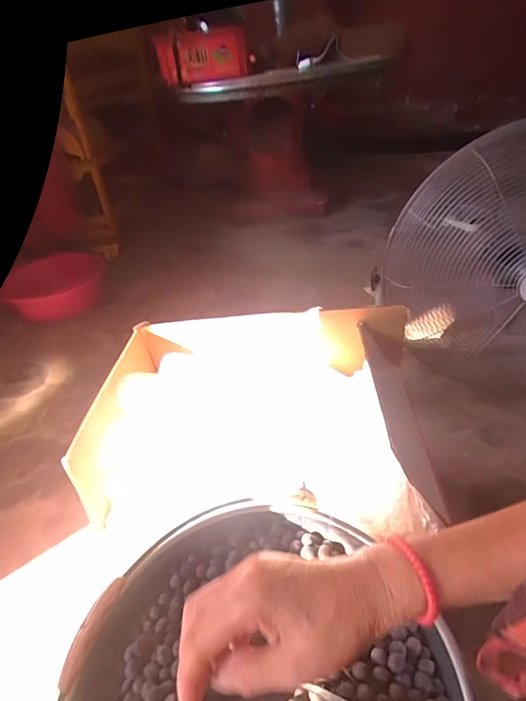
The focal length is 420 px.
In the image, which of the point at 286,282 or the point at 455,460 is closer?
the point at 455,460

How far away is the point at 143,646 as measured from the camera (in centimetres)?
38.5

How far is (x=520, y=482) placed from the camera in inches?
31.59

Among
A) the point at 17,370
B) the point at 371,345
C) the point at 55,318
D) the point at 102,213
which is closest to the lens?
the point at 371,345

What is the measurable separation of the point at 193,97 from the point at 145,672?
1.796 metres

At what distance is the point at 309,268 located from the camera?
1.634m

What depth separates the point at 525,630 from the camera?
8.97 inches

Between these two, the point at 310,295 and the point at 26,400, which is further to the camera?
the point at 310,295

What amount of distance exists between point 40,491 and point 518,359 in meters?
1.196

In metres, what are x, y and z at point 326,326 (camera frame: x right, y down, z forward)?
(0.104, -0.040, 0.690)

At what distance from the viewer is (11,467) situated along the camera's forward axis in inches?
37.89

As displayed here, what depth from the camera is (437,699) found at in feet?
1.116

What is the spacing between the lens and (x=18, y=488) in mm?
910

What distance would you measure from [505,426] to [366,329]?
44.8 centimetres

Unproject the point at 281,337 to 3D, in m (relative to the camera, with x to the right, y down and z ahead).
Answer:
(0.032, -0.022, 0.712)

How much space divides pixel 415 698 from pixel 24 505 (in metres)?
0.816

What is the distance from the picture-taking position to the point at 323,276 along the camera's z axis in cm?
160.6

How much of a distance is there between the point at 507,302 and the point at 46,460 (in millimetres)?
1048

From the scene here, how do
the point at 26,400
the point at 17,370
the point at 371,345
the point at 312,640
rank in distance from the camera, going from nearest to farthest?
the point at 312,640 → the point at 371,345 → the point at 26,400 → the point at 17,370

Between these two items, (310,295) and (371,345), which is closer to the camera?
(371,345)

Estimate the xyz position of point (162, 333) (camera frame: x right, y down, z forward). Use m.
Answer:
(-0.173, -0.029, 0.721)

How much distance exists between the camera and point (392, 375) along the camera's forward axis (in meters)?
0.734

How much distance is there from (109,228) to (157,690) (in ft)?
5.528
